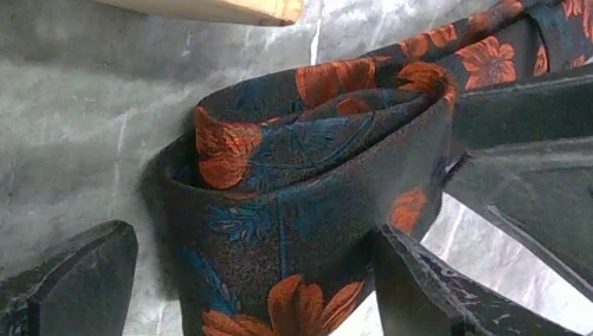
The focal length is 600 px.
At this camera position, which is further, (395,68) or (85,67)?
(395,68)

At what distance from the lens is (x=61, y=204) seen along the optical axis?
0.137 m

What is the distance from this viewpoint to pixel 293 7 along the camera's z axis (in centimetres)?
10.9

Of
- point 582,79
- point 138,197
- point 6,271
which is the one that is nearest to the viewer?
point 6,271

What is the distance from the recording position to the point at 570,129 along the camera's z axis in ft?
0.615

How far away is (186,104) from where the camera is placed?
157 mm

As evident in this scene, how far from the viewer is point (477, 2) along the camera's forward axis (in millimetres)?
254

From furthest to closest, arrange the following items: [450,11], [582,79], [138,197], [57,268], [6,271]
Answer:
[450,11], [582,79], [138,197], [6,271], [57,268]

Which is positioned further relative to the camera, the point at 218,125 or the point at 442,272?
the point at 218,125

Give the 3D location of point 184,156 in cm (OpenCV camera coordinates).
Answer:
(-2.9, -0.3, 15.2)

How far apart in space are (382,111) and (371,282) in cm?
4.4

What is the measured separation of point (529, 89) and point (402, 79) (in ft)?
0.127

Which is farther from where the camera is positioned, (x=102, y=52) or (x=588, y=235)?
(x=588, y=235)

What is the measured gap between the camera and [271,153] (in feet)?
0.442

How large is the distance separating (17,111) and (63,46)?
0.057 ft

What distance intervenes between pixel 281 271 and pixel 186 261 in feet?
0.073

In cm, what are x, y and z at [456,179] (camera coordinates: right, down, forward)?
(4.1, 0.3, 15.8)

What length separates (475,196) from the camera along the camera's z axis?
0.523 ft

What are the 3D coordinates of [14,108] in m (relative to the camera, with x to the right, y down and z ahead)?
(-0.060, -0.013, 0.125)

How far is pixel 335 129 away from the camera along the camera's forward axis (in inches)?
5.54

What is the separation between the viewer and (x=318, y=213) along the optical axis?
13.5 centimetres

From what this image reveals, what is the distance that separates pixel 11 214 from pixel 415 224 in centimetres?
10.3

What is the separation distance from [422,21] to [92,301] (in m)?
0.164
